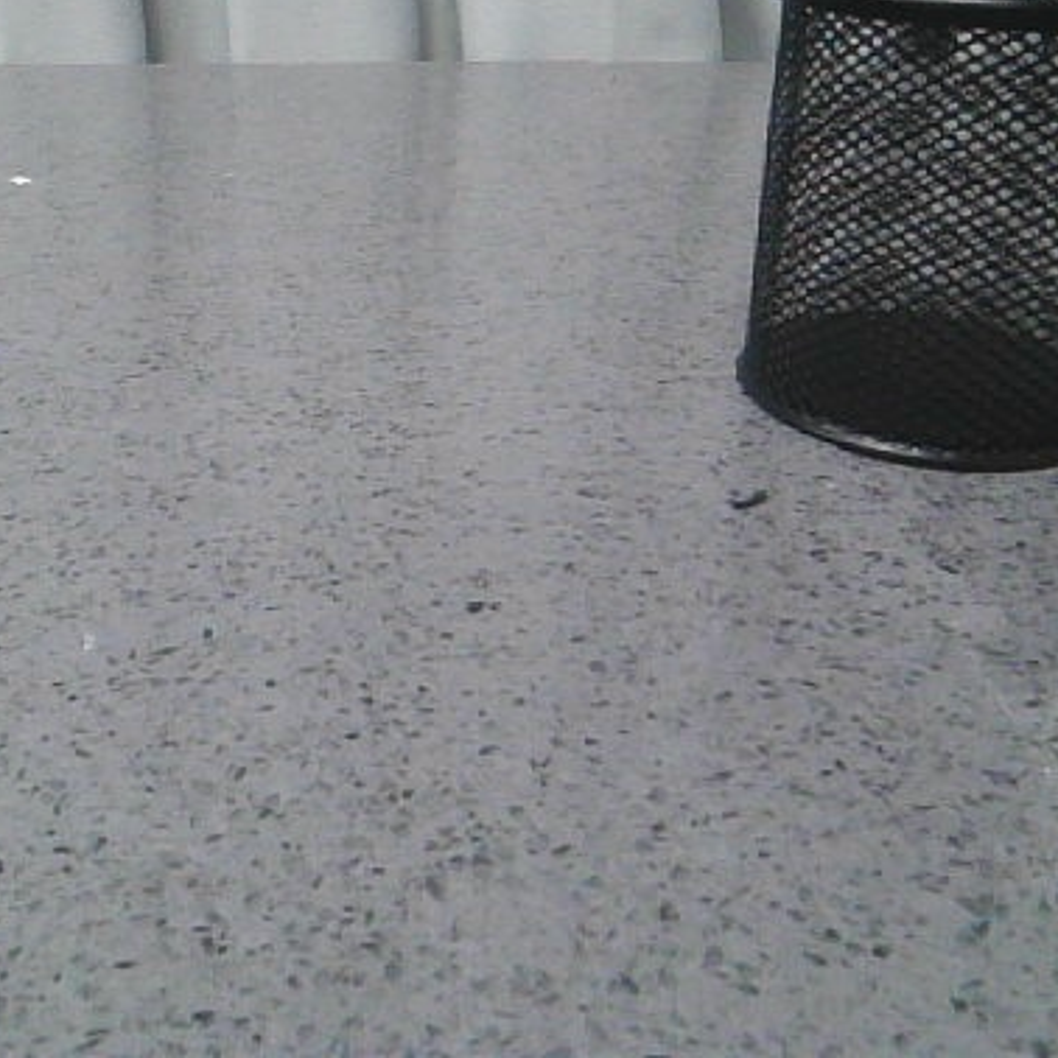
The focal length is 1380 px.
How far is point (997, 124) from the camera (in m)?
0.261
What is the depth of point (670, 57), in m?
0.669
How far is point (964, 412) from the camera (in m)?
0.282
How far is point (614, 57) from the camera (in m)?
0.669
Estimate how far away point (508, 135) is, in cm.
69.4
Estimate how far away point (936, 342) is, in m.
0.279
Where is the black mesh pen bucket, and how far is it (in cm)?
(967, 141), 26.3 cm
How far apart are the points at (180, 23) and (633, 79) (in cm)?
23.5
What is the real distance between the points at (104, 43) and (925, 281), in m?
0.489
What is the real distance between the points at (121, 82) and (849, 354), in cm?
47.6
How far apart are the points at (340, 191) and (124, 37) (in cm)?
12.9
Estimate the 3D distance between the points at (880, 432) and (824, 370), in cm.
1.7
